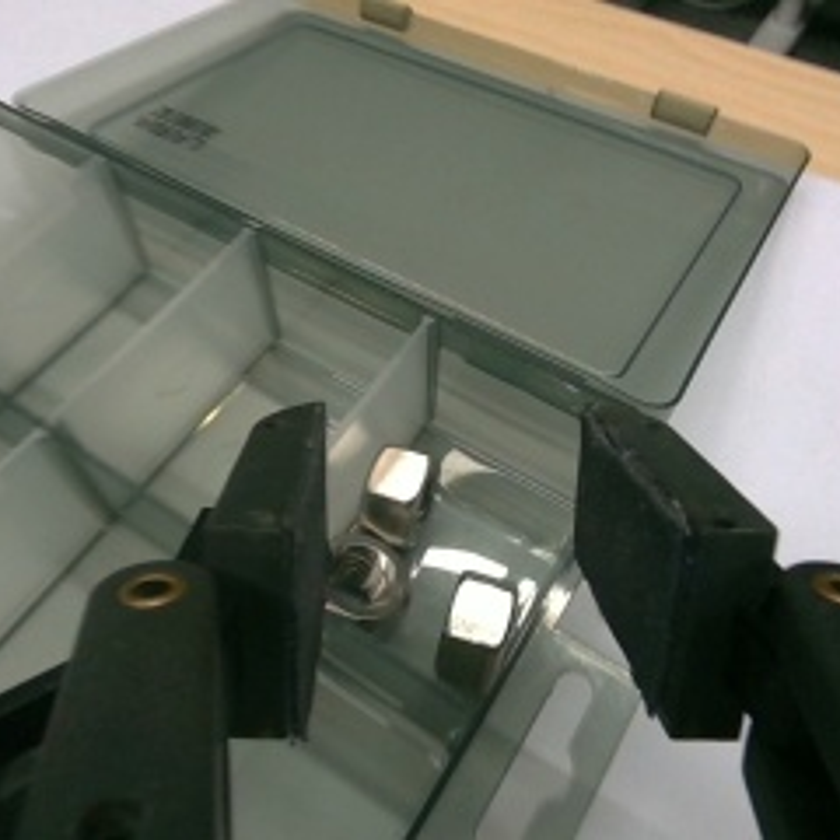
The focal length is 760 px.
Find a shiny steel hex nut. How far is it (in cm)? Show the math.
Position in the image: (481, 607)
Edges: (445, 624), (505, 642)
Size in the image = sqrt((505 - 445)^2 + (642 - 624)^2) = 63 px
Actual size ≈ 1.0 cm
Depth = focal length * actual size / size in the image = 760 * 1.0 / 63 = 12.1 cm
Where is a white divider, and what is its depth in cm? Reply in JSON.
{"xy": [138, 407], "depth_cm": 16.7}
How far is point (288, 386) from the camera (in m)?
0.199
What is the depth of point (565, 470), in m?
0.183
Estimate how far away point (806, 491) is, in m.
0.181
